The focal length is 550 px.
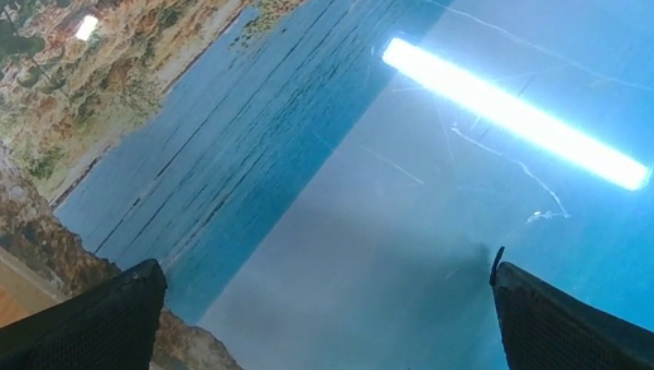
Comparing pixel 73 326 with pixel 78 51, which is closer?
pixel 73 326

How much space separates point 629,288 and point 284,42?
121 mm

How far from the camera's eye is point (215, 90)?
15.2 cm

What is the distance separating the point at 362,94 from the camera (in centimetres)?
15.2

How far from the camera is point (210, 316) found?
156mm

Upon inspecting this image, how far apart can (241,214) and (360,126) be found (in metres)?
0.041

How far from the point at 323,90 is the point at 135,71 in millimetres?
52

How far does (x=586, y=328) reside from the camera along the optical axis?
0.095 metres

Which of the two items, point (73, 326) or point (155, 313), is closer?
point (73, 326)

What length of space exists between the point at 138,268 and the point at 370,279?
2.50 inches

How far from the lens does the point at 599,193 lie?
0.154 meters

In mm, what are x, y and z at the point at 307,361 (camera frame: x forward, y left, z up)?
(157, 6, -52)

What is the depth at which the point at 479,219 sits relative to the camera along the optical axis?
155 millimetres

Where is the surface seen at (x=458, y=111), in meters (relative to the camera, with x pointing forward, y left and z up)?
(0.153, -0.037, 0.020)

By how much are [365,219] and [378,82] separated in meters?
0.038

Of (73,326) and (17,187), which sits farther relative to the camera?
(17,187)

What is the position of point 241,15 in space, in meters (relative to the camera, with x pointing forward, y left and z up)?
(0.151, 0.023, 0.046)

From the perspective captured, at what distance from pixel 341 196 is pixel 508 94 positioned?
0.179ft

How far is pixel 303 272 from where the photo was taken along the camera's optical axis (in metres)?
0.156

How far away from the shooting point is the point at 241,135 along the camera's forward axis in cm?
15.3

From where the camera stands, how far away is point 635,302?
0.156 metres
